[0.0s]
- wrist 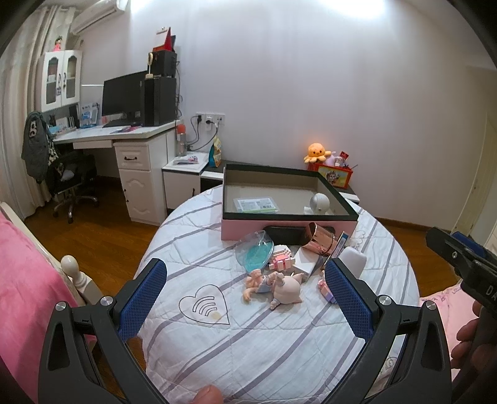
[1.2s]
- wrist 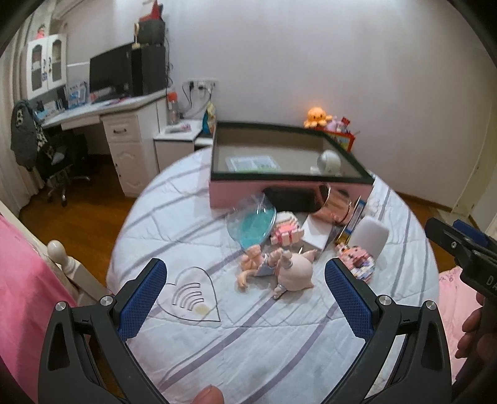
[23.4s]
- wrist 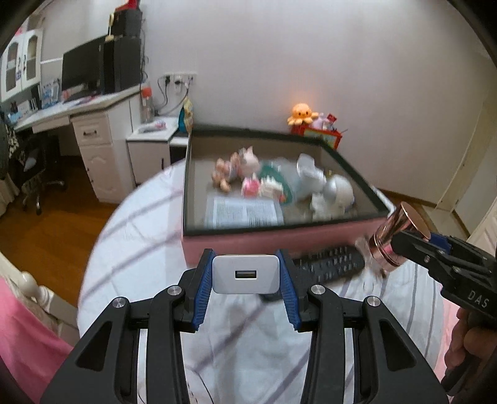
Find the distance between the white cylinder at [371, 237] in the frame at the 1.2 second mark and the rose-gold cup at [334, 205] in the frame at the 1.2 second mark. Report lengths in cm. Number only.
6.9

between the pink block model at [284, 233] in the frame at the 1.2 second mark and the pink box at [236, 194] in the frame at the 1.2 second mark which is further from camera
pink box

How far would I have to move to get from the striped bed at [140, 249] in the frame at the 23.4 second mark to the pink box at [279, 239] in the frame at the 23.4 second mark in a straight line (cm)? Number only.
15.5

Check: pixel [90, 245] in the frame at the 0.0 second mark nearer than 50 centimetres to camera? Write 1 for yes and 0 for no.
0

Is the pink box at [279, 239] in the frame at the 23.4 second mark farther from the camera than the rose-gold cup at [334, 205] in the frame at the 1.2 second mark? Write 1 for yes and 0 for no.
0

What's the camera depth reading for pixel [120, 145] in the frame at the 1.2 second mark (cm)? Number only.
102.0

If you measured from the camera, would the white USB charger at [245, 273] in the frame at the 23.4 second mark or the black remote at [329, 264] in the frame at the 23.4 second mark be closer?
white USB charger

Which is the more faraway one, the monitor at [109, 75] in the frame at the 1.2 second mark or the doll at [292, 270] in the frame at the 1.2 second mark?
monitor

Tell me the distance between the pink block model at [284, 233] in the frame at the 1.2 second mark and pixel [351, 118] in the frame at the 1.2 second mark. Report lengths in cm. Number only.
151.5

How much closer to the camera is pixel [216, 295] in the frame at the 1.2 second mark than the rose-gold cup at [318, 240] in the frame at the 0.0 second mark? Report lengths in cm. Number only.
11.4

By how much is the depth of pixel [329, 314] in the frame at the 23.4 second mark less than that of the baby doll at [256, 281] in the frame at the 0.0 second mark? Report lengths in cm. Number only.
18.9

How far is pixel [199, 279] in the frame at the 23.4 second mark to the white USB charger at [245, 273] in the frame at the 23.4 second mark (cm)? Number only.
2.9

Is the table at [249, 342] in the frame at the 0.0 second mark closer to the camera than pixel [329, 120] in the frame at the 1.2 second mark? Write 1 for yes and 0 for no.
1

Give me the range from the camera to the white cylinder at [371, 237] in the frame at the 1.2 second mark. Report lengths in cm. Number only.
20.7

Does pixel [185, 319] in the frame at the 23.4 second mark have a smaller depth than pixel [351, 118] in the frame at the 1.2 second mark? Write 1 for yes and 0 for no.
1

